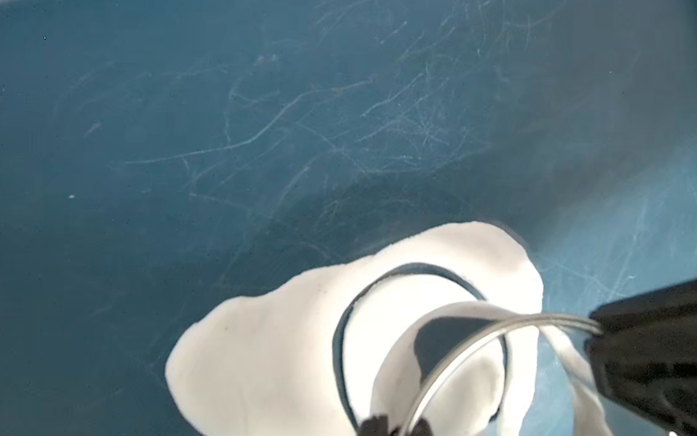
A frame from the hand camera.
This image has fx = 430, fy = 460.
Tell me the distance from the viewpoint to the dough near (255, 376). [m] 0.147 metres
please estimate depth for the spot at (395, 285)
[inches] 6.1 inches
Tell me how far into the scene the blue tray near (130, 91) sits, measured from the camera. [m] 0.151 metres
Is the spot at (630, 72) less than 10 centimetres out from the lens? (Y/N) N
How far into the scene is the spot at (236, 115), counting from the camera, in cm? 15.4 centimetres
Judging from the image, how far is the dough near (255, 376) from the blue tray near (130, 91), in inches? 3.8 inches
